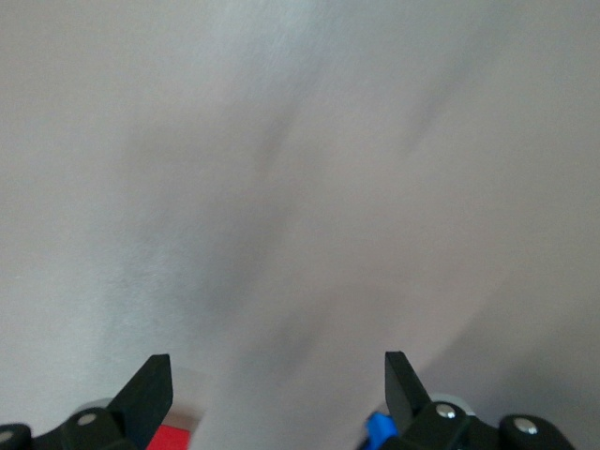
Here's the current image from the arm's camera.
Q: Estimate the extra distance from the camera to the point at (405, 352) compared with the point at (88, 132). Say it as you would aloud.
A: Ten centimetres.
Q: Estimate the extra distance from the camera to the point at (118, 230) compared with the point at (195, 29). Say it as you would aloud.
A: Three centimetres.
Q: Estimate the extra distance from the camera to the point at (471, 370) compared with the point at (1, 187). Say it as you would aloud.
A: Eleven centimetres.
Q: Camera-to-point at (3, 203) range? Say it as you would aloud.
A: Twenty-four centimetres.
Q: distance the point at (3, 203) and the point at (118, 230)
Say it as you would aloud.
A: Seven centimetres.
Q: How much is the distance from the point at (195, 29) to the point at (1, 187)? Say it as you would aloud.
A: Sixteen centimetres.
